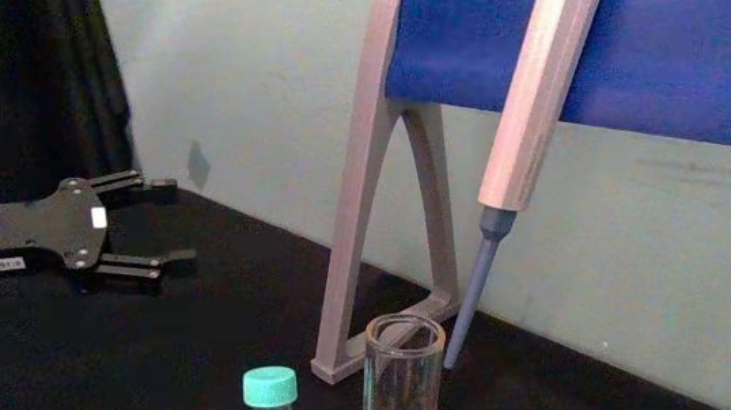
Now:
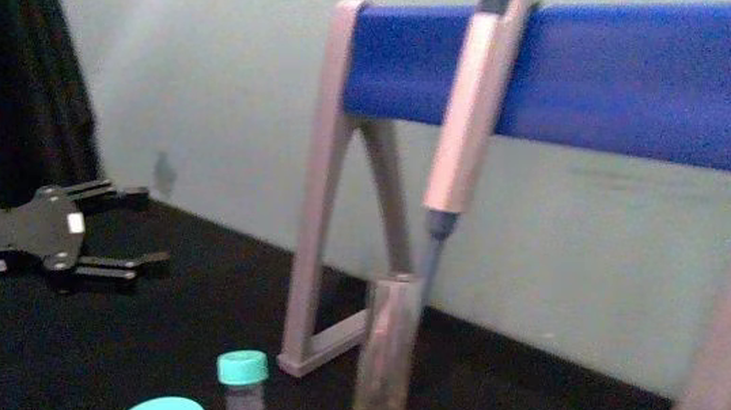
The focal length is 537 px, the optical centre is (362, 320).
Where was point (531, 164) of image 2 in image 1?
[593, 155]
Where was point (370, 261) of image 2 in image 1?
[412, 258]
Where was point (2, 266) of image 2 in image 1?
[20, 264]
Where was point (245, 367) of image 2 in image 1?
[272, 387]
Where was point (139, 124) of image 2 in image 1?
[173, 113]
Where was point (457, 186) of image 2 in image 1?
[515, 181]
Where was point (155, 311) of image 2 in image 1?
[185, 309]
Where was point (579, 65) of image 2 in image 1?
[668, 37]
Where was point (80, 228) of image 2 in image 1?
[103, 223]
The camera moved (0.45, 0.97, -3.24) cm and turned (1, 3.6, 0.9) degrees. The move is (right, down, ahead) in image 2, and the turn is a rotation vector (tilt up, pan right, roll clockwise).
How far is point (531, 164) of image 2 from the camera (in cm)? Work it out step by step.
In image 1: (593, 155)
Lens distortion: small
With the camera's turn undone = (593, 155) rotated by (-1, -3.6, -0.9) degrees = (551, 166)
Disparity in x = 551 - 531 = 20 px
Pixels from centre = 551 - 362 = 189 px
Depth = (focal length * move right - pixels from centre * move ahead) / disparity = (537 * 0.45 - 189 * (-3.24)) / 20 = (241.65 - (-612.36)) / 20 = 854.01 / 20 = 42.7 cm
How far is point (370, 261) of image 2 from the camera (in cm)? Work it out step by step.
In image 1: (412, 258)
Lens distortion: small
With the camera's turn undone = (412, 258) rotated by (-1, -3.6, -0.9) degrees = (377, 267)
Disparity in x = 377 - 370 = 7 px, too small to triangulate
Depth ≈ 59.4 cm
